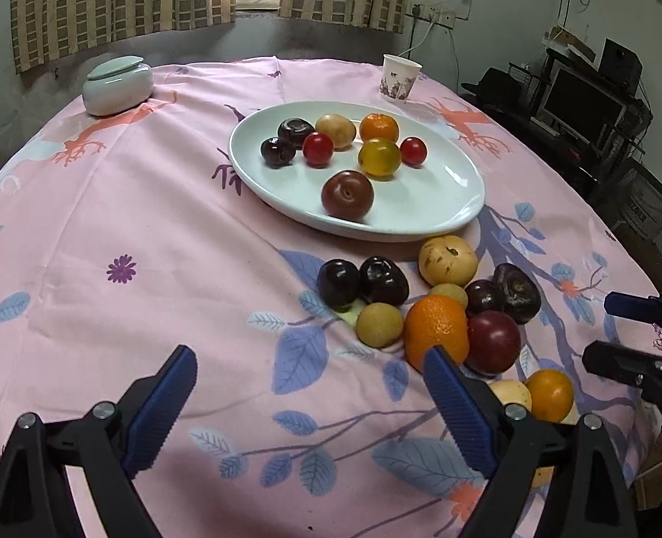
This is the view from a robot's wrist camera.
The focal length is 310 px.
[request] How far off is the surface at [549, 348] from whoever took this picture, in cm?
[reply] 19.5 cm
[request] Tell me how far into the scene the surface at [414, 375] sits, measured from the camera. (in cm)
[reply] 16.7 cm
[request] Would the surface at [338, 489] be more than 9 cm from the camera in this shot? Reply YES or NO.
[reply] YES
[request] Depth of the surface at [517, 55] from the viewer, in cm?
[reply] 104.7 cm
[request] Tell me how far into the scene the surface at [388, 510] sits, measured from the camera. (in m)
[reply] 0.113 m
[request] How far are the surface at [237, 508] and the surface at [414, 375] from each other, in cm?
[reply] 12.0 cm
